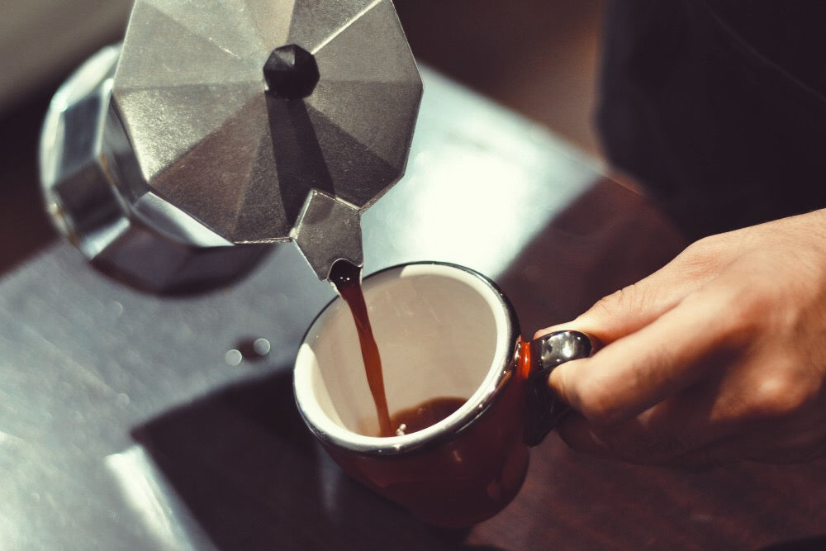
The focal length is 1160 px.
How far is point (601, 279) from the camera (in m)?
0.466
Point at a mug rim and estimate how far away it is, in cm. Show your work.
Pixel: (435, 429)
Opposite edges: (310, 429), (519, 337)
Size in pixels = √((519 − 310)² + (429 − 337)²) = 228 px
True size ≈ 6.9 cm
Distance from the camera = focal length × true size / size in pixels = 1160 × 6.9 / 228 = 35.1 cm
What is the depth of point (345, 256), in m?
0.343
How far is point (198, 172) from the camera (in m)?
0.336
